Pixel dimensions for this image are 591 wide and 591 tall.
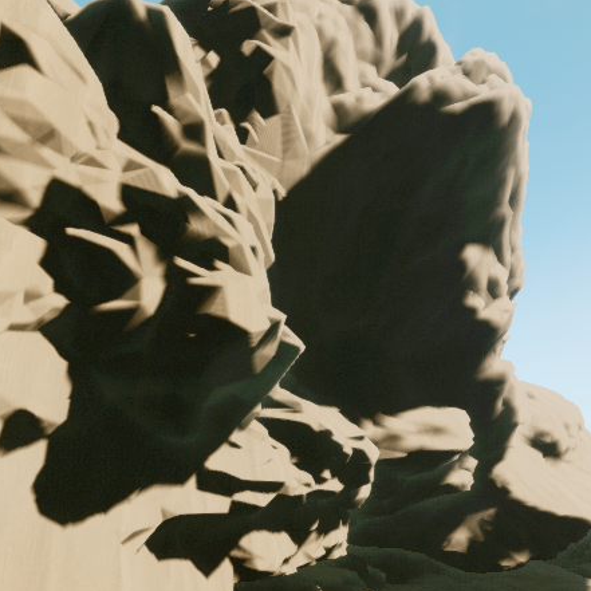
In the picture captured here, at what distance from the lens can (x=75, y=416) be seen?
900cm

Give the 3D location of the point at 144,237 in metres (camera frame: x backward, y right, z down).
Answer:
(-9.65, -3.55, -1.34)

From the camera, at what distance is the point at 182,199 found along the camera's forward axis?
33.5ft

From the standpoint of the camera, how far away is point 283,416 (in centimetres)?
1736

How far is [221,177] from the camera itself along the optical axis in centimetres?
1480

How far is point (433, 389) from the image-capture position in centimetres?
2810

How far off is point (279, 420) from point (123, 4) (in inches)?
583

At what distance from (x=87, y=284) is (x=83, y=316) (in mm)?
746

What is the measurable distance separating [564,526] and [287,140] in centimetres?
2702

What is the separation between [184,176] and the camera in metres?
13.8

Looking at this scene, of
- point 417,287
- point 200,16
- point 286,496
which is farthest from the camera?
point 417,287

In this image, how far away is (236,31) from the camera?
19.2 meters

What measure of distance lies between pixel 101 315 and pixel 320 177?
15.9 m

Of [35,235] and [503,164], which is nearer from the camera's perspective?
[35,235]

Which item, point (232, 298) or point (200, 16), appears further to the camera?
point (200, 16)

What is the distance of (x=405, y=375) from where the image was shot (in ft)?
85.0

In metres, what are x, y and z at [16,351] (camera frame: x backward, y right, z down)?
(-7.49, -5.22, 1.05)

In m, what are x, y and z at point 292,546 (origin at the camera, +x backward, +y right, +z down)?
(-16.36, -0.18, 9.54)

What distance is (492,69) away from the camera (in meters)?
28.1

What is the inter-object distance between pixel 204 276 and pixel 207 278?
0.17 m

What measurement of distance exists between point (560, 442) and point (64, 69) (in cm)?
3799

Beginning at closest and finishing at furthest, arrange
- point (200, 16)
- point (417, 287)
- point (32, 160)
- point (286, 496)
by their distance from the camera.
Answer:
point (32, 160) < point (286, 496) < point (200, 16) < point (417, 287)

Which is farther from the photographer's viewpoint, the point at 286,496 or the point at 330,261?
the point at 330,261
